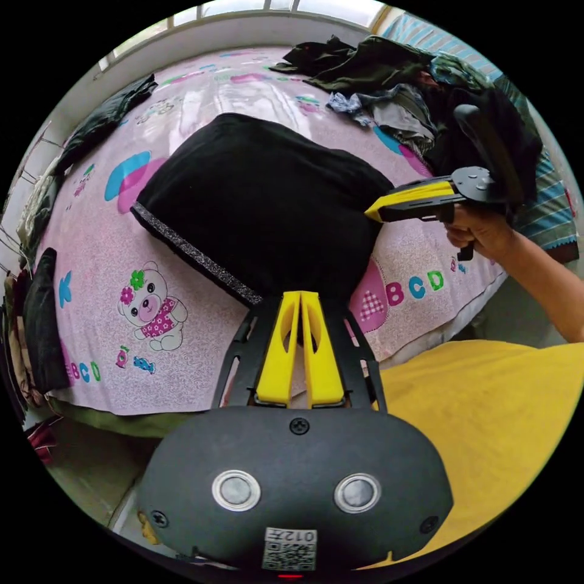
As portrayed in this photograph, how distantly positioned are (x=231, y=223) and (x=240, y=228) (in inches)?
0.40

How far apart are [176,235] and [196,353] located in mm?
144

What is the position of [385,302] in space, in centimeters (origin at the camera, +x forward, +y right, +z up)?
(23.0, 13.4, -0.8)

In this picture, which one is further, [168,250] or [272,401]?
[168,250]

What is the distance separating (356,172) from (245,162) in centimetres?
14.5

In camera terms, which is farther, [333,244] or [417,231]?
[417,231]

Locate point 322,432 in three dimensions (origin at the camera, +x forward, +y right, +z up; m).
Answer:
(0.044, 0.009, -0.043)

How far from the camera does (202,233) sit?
139 millimetres

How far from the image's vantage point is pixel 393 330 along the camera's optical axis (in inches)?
9.01

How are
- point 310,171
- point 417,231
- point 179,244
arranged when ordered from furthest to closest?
point 417,231 → point 310,171 → point 179,244

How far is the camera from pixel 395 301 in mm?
236

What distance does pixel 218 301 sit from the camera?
0.202 meters

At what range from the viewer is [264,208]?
0.153 metres

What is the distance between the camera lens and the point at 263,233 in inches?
6.11

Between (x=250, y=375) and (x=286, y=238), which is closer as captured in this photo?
(x=250, y=375)

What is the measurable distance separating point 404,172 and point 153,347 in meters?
0.570

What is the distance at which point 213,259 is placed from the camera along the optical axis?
141 mm

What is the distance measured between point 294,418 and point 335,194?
0.712 feet

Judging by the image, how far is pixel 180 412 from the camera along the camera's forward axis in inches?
7.15

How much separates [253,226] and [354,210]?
0.125 m

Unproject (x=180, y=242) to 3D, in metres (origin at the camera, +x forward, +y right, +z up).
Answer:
(0.132, -0.105, 0.050)

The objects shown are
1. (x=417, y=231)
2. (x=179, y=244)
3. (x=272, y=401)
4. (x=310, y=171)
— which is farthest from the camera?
(x=417, y=231)

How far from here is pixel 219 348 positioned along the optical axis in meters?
0.197
